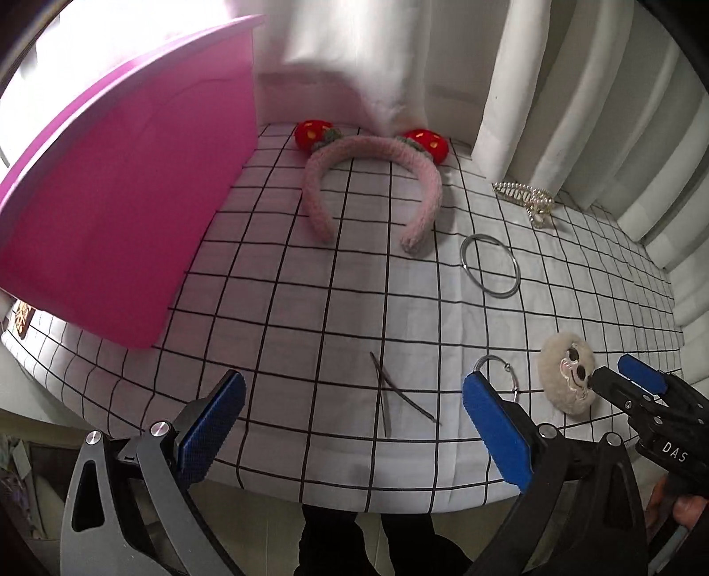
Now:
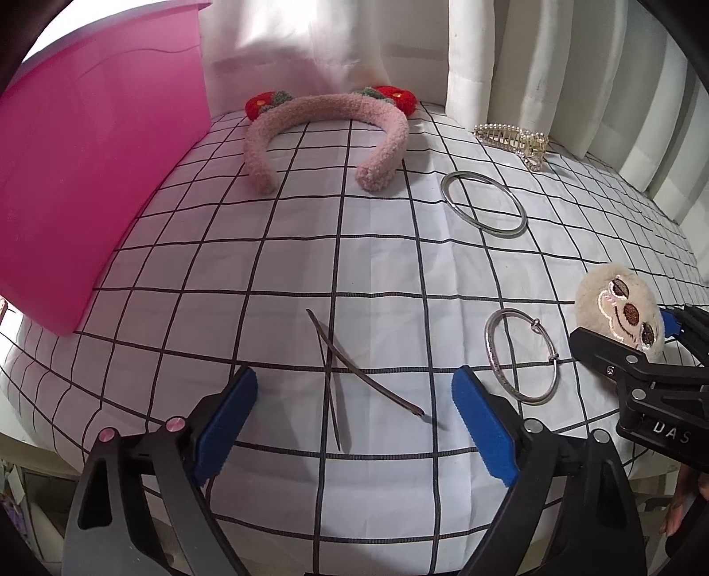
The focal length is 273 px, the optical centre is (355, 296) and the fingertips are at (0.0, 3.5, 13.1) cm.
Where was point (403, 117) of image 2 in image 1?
[438, 178]
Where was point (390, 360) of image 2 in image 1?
[415, 384]
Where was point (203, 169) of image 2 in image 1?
[260, 199]
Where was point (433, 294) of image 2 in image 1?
[445, 342]
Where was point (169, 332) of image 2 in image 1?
[260, 357]
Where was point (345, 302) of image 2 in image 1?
[390, 345]
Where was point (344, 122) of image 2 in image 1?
[385, 165]
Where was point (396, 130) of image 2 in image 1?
[433, 196]
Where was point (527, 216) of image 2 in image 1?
[521, 277]
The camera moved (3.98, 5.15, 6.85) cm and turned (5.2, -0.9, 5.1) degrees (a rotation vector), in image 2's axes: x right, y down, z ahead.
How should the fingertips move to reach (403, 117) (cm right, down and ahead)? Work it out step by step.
In image 1: (438, 178)
Lens distortion: too large to triangulate
Depth ≈ 20.1 cm
Right of the camera ≈ 4.3 cm
Down from the camera ≈ -15.8 cm
Offset = (right, down, depth) - fingertips = (4.3, -15.8, 20.1) - (0.0, 3.5, 13.1) = (4.3, -19.3, 7.0) cm
Between the fingers? no
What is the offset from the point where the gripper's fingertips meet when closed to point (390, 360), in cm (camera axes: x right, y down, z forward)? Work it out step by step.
In image 1: (415, 384)
Lens distortion: too large to triangulate
Depth ≈ 12.1 cm
Right of the camera = (x - centre x) × depth / focal length = (390 - 355) × 12.1 / 273 = 1.6 cm
Down from the camera = (y - centre y) × depth / focal length = (360 - 296) × 12.1 / 273 = 2.8 cm
Offset = (right, down, depth) - fingertips = (1.6, 2.8, 12.1) - (0.0, 3.5, 13.1) = (1.6, -0.7, -1.0) cm
Between the fingers? yes
